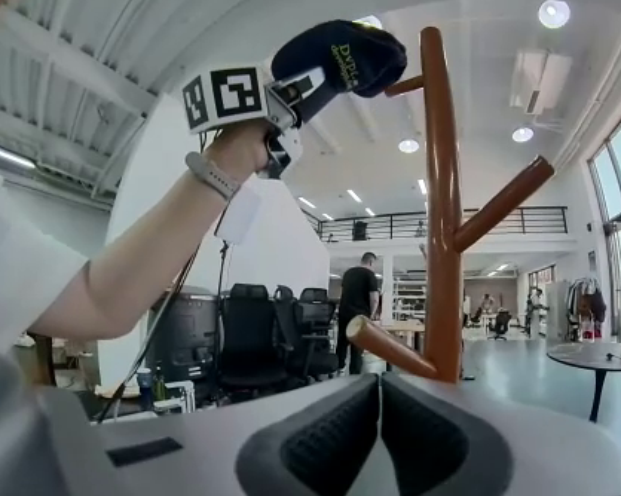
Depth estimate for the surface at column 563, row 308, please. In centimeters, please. 314.3cm
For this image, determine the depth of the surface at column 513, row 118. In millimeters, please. 3454mm
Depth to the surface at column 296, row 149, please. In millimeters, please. 320mm
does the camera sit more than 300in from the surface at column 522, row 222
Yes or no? No
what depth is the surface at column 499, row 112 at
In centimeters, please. 357.2cm
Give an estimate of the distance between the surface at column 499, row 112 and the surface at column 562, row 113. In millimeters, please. 1465mm
